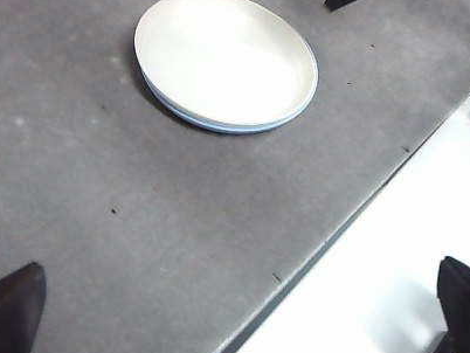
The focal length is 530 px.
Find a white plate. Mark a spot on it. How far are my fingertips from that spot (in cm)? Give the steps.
Where the fingertips would meet: pixel (248, 274), depth ≈ 12.3 cm
White plate: pixel (223, 61), depth ≈ 59.9 cm
Forward = object depth - fingertip depth = 59.9 - 12.3 = 47.6 cm
Right of the fingertips ≈ -2.4 cm
Down from the fingertips ≈ -12.6 cm
Straight-line distance = √(forward² + right² + down²) = √(47.6² + (-2.4)² + (-12.6)²) = 49.3 cm
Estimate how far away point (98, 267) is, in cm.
45.0
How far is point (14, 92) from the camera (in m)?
0.537
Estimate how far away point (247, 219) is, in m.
0.501
